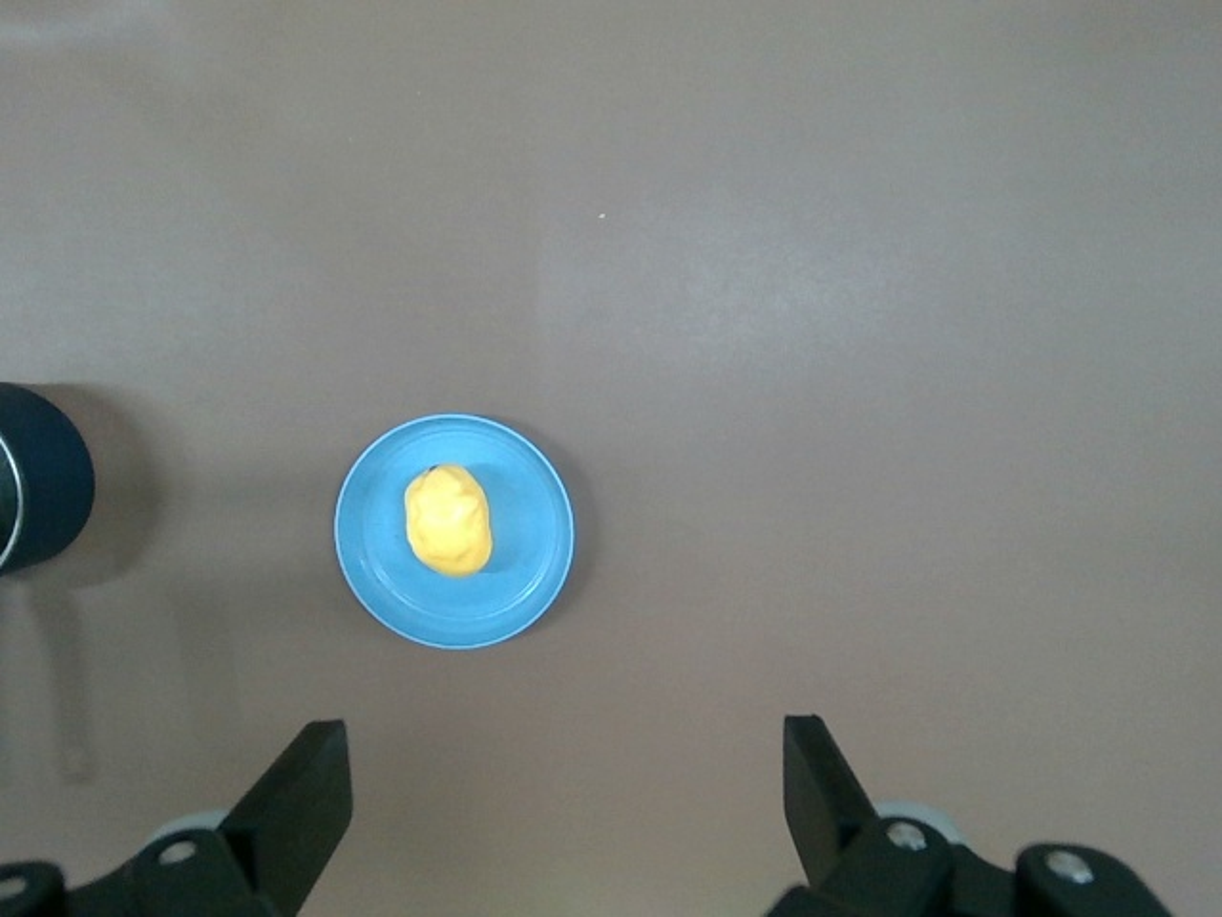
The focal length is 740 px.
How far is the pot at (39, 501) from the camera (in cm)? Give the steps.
Actual size ≈ 13.3 cm
Opposite edges: (47, 400), (47, 560)
Size in the image = 560 - 400 = 160 px
Depth = focal length * actual size / size in the image = 740 * 13.3 / 160 = 61.5 cm
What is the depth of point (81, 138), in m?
0.590
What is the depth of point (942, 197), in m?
0.595
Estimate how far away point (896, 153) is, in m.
0.590
